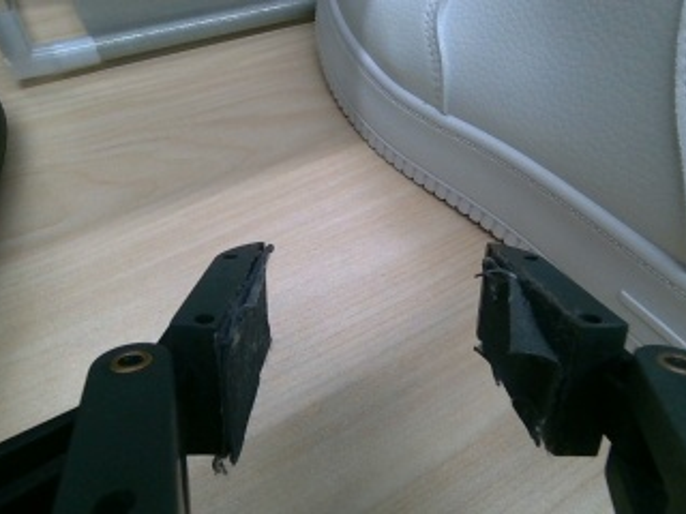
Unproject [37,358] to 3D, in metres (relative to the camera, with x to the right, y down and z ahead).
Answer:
(-0.084, 0.028, 0.126)

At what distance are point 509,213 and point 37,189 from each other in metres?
0.16

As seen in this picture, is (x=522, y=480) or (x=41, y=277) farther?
(x=41, y=277)

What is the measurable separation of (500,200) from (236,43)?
6.14 inches

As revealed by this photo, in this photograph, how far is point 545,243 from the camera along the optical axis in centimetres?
14.5

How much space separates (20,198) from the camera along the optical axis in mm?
159

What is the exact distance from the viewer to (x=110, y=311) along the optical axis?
136 mm

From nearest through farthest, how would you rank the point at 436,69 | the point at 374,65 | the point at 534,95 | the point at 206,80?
the point at 534,95
the point at 436,69
the point at 374,65
the point at 206,80

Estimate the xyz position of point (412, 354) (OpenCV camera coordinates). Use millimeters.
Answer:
(20, 28, 135)

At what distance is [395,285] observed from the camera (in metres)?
0.15

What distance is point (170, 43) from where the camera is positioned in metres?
0.22

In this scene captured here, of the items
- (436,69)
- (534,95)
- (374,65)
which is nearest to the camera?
(534,95)

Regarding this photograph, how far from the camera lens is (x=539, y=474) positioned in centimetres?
11.8

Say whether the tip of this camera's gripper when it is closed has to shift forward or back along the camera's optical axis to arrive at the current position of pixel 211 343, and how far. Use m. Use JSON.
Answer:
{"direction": "back", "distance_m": 0.043}

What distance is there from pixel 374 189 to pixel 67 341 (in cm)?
11.2

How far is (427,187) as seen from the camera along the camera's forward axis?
0.17 m

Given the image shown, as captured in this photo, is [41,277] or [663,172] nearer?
[663,172]

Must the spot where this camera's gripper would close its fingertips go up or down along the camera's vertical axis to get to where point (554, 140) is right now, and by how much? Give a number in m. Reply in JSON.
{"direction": "up", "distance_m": 0.040}

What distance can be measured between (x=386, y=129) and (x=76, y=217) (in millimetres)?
115

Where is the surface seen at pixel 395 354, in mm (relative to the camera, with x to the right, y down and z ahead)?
(15, 28, 135)

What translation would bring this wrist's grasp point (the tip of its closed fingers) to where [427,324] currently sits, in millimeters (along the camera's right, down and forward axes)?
(18, 13, 28)

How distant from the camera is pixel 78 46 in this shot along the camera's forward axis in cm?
19.8

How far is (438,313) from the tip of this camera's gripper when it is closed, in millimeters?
39

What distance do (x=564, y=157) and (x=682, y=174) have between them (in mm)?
29

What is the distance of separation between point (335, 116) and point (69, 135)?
10.7cm

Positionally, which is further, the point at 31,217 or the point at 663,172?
the point at 31,217

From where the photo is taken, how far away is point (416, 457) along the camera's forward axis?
4.64 inches
